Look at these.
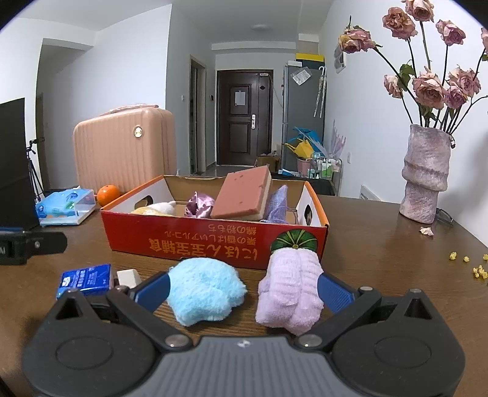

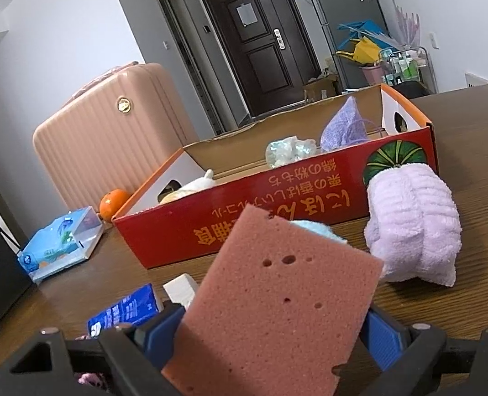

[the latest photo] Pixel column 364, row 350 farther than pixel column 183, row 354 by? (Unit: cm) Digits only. 5.4
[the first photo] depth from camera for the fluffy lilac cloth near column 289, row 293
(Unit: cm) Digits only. 18.1
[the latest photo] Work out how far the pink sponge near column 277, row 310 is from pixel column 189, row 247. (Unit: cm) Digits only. 23.2
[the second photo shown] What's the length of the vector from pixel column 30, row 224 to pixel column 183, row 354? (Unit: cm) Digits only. 456.8
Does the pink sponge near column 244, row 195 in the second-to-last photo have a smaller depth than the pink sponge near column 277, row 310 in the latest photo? No
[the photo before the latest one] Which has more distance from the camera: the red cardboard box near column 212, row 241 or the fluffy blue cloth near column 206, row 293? red cardboard box
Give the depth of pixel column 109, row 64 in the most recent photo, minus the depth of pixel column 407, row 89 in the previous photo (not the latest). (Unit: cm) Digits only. 230.5
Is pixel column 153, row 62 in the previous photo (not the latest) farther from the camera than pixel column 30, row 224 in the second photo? No
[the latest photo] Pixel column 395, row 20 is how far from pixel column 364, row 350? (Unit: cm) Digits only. 261.2
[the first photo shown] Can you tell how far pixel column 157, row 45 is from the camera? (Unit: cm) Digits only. 204.5
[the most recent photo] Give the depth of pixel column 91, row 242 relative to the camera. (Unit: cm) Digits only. 50.7
